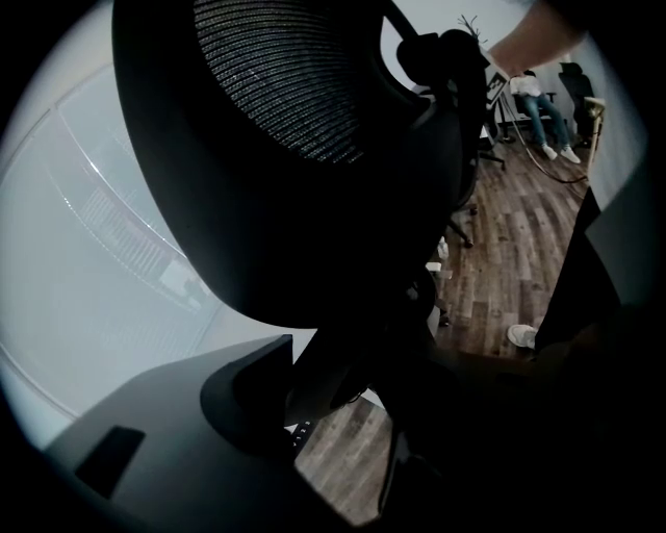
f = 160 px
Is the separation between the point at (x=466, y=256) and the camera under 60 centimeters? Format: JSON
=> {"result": false}
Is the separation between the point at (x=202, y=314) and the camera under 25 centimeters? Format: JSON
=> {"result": false}
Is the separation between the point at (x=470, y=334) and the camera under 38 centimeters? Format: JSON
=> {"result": false}
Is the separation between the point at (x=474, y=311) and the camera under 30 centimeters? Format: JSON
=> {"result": false}
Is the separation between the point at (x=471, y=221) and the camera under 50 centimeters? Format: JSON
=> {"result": false}
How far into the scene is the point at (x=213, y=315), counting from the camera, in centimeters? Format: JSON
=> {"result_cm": 57.7}
